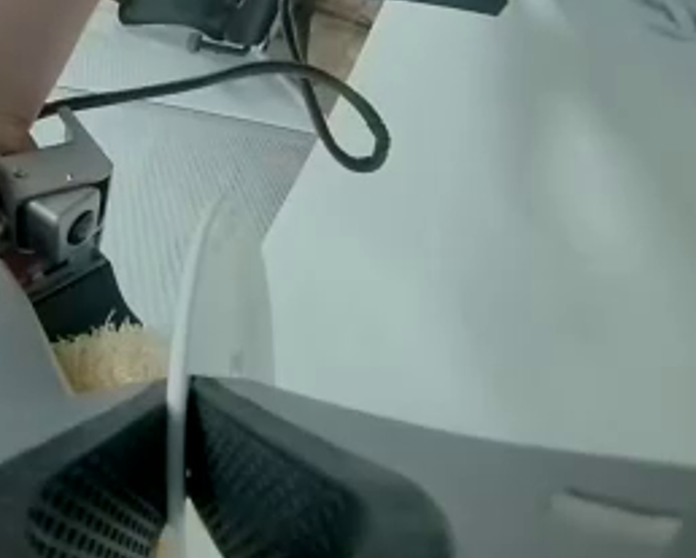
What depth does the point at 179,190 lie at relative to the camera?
2.889 feet

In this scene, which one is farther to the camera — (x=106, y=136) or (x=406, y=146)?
(x=106, y=136)

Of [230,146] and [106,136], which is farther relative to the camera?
[230,146]

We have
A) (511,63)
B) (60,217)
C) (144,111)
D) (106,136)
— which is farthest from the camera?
(144,111)

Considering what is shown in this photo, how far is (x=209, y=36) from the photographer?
1.742 meters

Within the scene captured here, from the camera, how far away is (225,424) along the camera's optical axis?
95 mm

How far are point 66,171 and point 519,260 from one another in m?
0.323

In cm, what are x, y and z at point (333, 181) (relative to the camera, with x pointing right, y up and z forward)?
(-1.5, 12.3, 52.2)

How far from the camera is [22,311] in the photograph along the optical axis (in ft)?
0.300

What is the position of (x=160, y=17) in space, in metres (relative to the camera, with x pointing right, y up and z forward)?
(-0.863, 1.315, 1.603)

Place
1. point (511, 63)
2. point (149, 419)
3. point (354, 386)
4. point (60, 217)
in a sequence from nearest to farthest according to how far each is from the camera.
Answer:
point (149, 419) → point (60, 217) → point (511, 63) → point (354, 386)

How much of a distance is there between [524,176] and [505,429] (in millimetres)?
195

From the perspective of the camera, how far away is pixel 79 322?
0.516 feet

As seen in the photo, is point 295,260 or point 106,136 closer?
point 295,260

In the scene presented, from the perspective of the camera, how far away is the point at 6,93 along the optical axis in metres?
0.126

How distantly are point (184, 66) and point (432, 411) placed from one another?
1693 mm

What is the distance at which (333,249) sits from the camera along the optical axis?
517 millimetres

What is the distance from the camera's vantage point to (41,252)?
139 mm

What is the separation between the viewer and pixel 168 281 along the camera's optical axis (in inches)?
27.70

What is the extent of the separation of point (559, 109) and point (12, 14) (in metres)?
0.364

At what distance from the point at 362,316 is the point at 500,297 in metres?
0.162

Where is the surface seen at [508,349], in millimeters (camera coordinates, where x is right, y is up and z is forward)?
(127, -57, 344)

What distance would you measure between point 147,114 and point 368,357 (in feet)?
3.294
